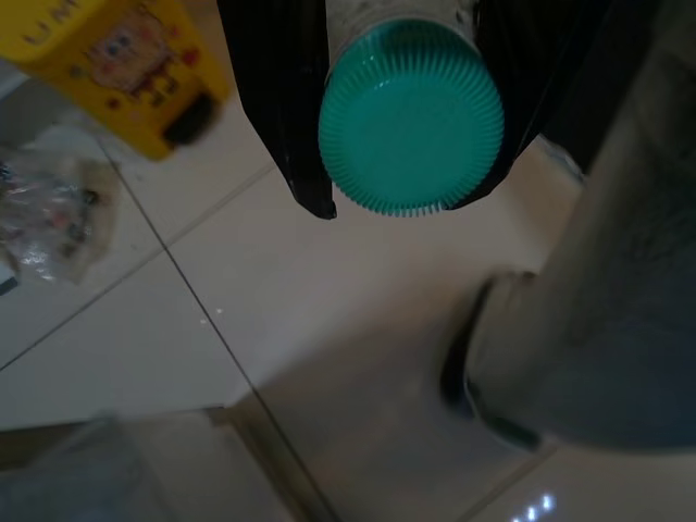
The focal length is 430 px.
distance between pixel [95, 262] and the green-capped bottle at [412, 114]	27.4 inches
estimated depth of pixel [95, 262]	25.2 inches
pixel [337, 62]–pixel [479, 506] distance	24.0 inches
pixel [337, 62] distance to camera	2.6 inches
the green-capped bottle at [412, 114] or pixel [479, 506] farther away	pixel [479, 506]
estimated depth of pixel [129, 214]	25.7 inches
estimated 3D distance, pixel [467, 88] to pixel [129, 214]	27.2 inches
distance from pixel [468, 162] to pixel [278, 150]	1.3 inches
